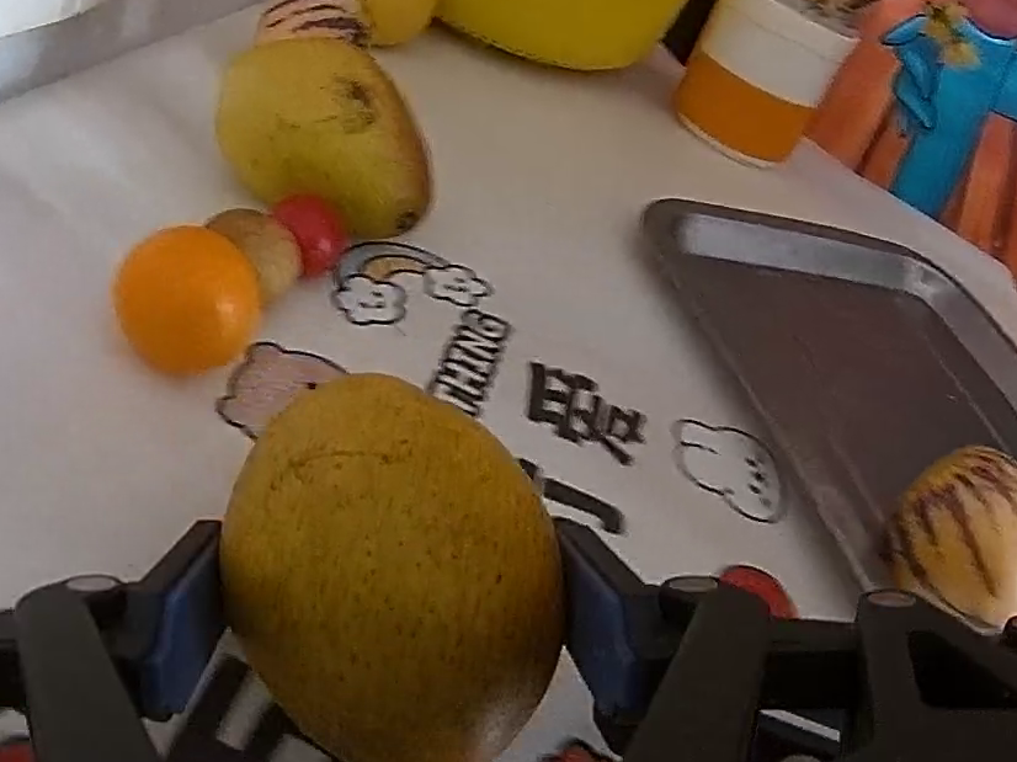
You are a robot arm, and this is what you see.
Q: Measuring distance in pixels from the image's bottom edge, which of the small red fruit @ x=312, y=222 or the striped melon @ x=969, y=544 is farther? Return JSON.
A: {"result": "the small red fruit"}
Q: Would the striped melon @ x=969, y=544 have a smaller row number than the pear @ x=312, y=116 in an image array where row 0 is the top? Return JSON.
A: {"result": "no"}
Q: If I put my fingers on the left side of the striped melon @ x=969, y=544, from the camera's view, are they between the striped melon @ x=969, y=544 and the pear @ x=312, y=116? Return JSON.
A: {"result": "yes"}
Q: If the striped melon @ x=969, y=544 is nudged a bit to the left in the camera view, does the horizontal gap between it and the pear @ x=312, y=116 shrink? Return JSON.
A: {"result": "yes"}
